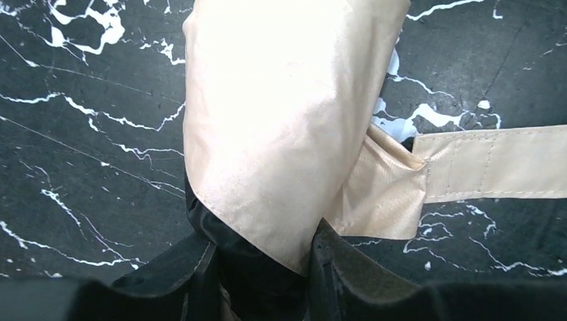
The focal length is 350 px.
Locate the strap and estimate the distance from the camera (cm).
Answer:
[522, 163], 14.5 cm

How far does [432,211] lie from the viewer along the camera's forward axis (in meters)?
0.152

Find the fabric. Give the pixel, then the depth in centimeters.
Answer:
(285,114), 9.9 centimeters

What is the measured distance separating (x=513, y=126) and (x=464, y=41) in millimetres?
40

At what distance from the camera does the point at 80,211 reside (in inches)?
6.93

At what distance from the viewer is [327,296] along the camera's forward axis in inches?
3.52

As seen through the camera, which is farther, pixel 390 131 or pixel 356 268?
pixel 390 131

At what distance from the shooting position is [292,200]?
0.103m

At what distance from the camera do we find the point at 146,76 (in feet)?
0.544

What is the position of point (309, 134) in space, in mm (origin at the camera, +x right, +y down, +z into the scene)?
(7, -7, 100)

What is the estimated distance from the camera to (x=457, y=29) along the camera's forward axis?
0.146 metres

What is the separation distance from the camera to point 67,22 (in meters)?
0.170

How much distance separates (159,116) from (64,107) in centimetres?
5.1

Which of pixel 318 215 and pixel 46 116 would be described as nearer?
pixel 318 215

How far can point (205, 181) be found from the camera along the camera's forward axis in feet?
0.333

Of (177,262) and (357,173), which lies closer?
(177,262)

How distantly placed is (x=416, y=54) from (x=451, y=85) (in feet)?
0.062

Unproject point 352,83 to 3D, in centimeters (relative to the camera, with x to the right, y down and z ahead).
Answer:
(2.0, -2.2, 10.3)

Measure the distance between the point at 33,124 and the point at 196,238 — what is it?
0.430 feet
